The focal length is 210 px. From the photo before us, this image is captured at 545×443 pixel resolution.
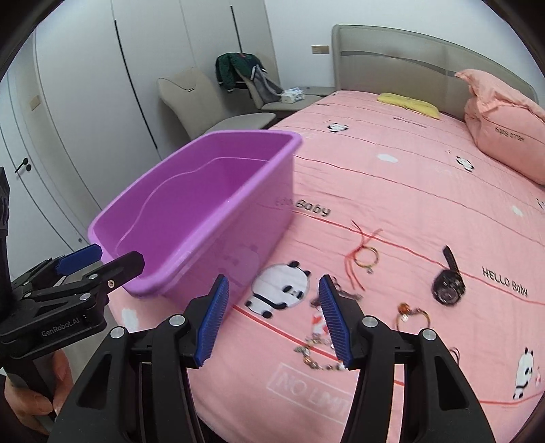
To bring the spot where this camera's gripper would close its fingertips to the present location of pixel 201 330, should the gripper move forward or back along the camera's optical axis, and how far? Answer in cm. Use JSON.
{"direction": "back", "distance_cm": 5.5}

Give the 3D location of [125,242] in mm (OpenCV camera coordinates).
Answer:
(-278, 19, 320)

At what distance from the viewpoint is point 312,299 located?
0.323 meters

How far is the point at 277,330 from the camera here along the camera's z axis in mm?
297

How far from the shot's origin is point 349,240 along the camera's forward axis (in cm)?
39.3

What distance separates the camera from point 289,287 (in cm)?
34.5

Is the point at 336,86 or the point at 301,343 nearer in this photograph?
the point at 301,343

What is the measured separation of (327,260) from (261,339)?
0.179m

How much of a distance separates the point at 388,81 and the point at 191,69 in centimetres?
141.9

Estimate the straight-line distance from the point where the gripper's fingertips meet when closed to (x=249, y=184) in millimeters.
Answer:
150

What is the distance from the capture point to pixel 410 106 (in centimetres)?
100.3

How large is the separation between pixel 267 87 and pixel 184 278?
1499 millimetres

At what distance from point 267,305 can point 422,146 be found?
2.771ft

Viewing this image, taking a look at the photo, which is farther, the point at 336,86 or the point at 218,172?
the point at 336,86

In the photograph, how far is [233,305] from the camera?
335 mm

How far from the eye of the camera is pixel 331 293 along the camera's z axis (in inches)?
3.96

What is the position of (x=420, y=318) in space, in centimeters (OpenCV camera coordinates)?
(23.8, 14.0, 25.8)

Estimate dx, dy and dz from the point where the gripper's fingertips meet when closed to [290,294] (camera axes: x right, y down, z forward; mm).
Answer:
(26, 66, 205)

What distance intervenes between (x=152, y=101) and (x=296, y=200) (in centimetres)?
114.8

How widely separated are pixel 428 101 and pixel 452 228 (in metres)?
1.377

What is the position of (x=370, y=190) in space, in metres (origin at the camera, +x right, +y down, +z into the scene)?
(0.247, -0.109, 0.491)

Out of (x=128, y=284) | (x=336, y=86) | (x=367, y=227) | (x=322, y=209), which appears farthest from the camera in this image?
(x=336, y=86)

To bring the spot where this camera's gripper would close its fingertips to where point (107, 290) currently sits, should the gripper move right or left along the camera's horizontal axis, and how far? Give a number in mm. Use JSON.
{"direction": "left", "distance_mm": 107}

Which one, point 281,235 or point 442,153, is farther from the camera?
point 442,153

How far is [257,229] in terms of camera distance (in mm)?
312

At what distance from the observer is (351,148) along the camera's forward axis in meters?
0.656

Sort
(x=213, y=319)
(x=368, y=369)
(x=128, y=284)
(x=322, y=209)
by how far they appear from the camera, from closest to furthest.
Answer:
(x=368, y=369), (x=213, y=319), (x=128, y=284), (x=322, y=209)
